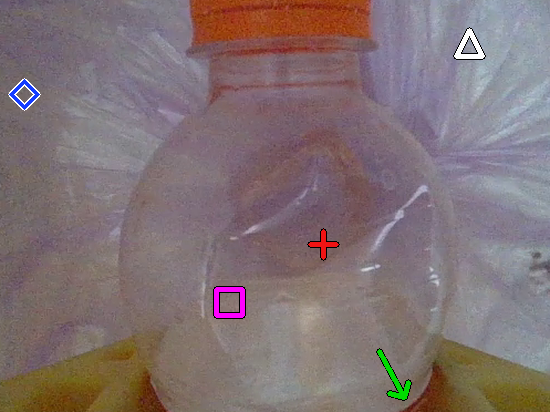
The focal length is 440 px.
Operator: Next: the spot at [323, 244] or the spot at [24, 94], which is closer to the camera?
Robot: The spot at [323, 244].
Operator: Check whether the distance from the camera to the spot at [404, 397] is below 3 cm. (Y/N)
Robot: N.
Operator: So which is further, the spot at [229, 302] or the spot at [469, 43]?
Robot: The spot at [469, 43].
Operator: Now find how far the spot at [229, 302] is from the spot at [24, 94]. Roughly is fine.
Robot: Around 12 cm.
